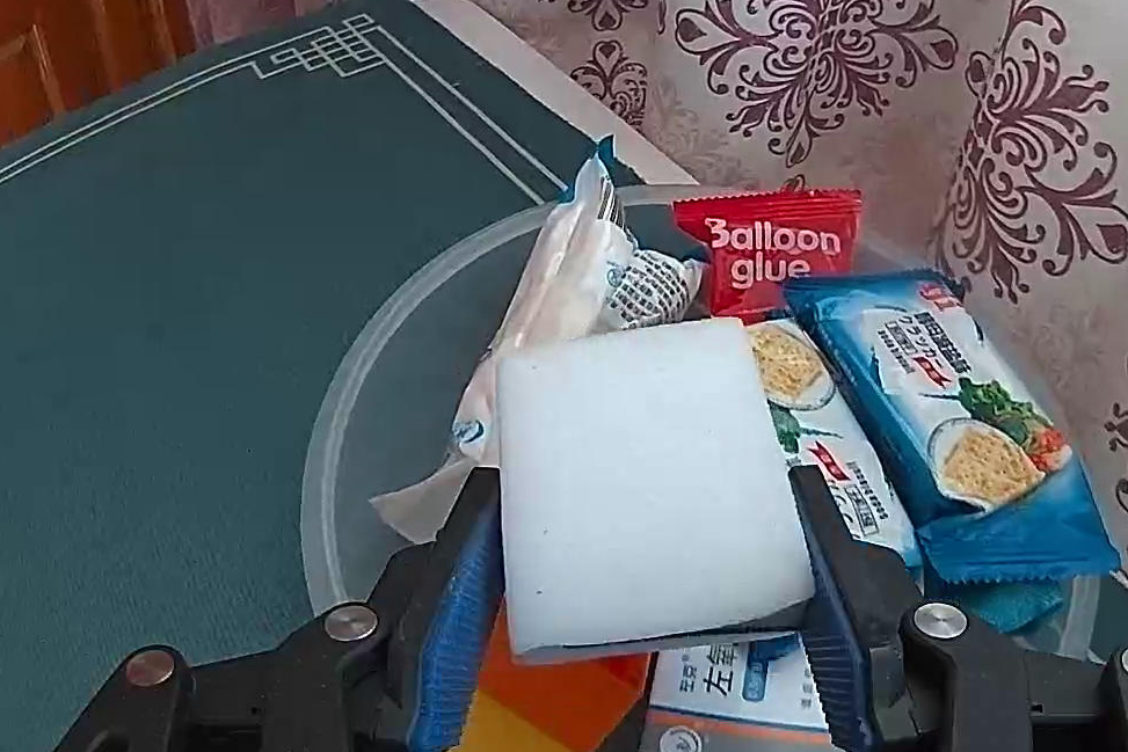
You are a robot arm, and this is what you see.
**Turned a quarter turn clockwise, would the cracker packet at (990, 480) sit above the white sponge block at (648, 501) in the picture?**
No.

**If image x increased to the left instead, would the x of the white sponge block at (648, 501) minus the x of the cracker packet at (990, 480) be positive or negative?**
Positive.

